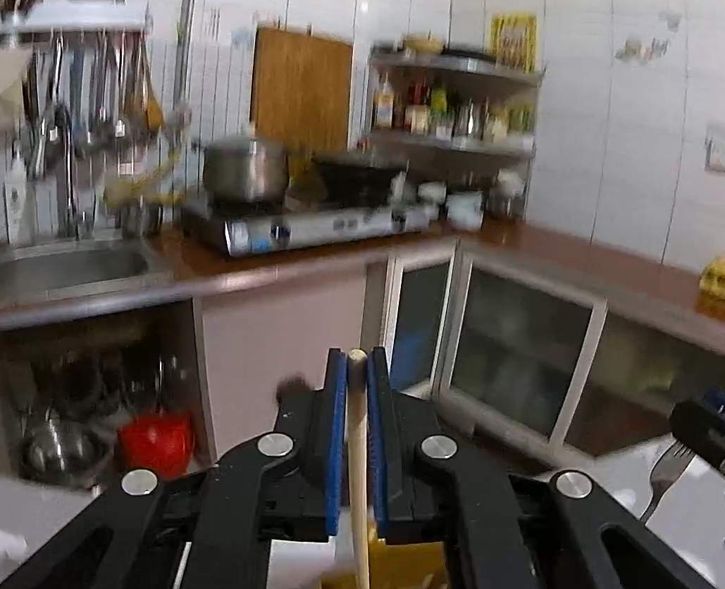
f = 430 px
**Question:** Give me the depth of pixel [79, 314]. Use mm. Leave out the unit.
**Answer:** 704

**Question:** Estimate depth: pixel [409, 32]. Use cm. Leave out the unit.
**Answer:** 171.9

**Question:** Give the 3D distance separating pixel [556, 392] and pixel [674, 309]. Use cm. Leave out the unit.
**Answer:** 47.8

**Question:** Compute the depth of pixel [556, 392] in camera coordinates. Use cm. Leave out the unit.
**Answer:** 127.8

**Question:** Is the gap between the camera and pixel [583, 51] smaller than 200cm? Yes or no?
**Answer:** Yes

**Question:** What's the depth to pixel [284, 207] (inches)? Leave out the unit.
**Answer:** 46.5

